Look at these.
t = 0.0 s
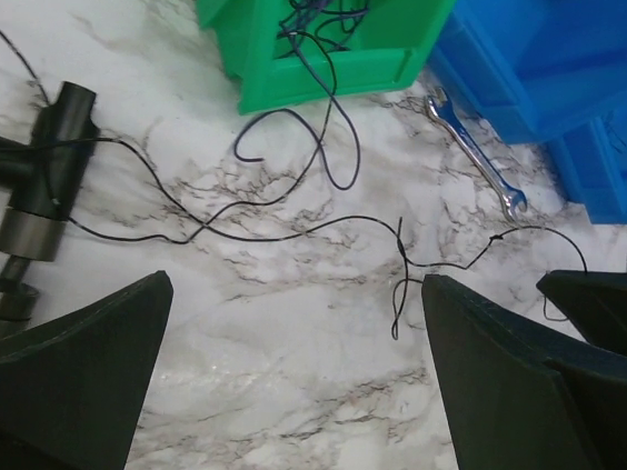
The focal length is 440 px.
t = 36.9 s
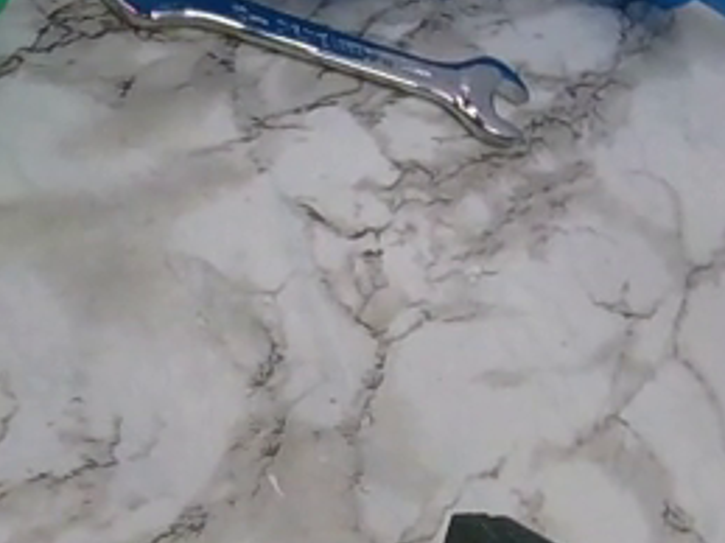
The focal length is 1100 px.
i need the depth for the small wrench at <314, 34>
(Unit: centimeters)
It's 33.9 cm away.
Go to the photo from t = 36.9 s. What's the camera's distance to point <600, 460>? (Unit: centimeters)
The camera is 35.0 cm from point <600, 460>.
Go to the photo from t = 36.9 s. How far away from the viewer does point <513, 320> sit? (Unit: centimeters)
35.0 cm.
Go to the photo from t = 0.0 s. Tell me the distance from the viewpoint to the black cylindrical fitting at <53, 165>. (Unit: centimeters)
The black cylindrical fitting at <53, 165> sits about 18.0 cm away.
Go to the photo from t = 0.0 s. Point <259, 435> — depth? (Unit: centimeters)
25.8 cm, roughly.
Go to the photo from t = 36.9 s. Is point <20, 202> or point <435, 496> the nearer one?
Should be point <20, 202>.
